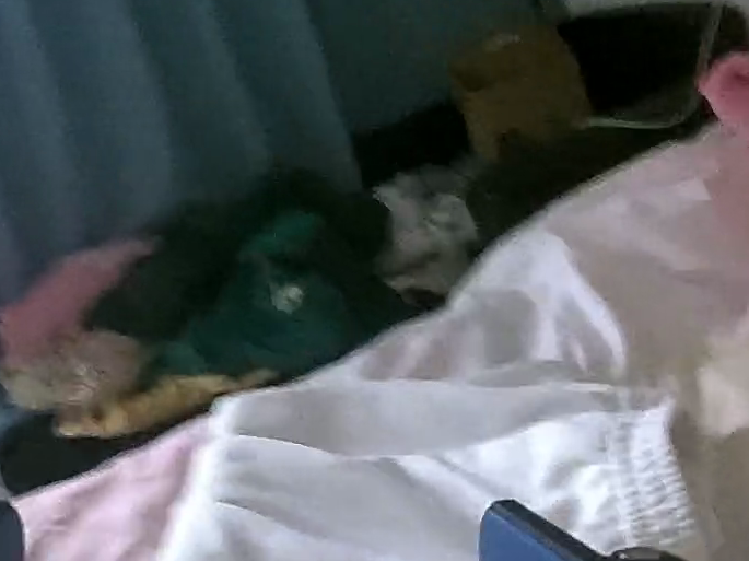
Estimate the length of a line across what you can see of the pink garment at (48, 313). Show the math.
Real size ~ 36.6 cm
Edges: (0, 353), (137, 240)
Size in pixels = sqrt((137 - 0)**2 + (353 - 240)**2) = 178 px
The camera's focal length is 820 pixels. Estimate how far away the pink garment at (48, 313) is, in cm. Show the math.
Depth = focal length * real size / size in pixels = 820 * 36.6 / 178 = 168.6 cm
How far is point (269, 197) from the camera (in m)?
1.58
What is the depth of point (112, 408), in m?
1.37
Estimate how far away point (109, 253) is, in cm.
167.9
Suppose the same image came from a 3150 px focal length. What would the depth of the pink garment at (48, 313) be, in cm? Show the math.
Depth = focal length * real size / size in pixels = 3150 * 36.6 / 178 = 647.7 cm
